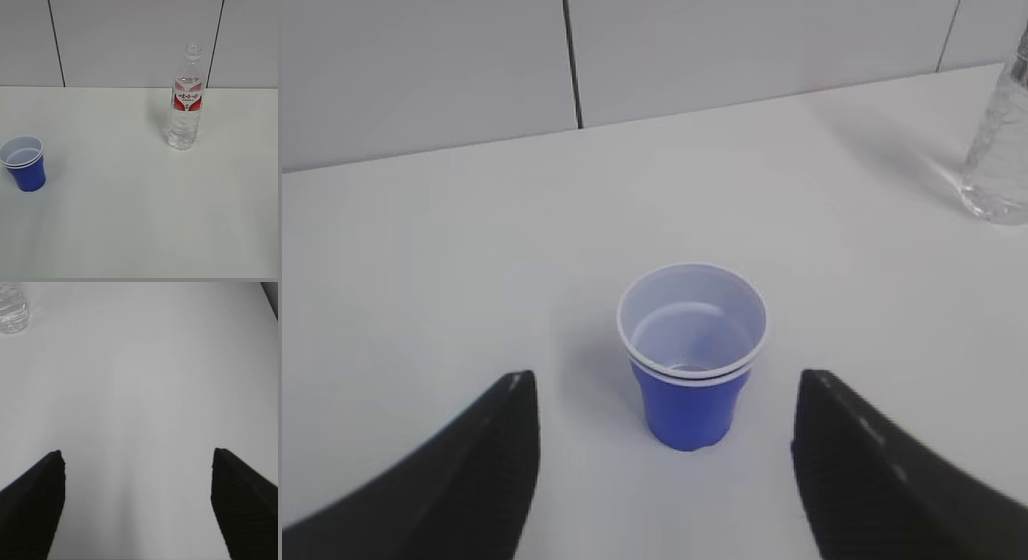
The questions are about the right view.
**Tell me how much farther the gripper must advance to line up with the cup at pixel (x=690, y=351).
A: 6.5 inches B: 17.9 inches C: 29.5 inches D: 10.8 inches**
A

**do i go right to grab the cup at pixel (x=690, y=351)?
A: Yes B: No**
A

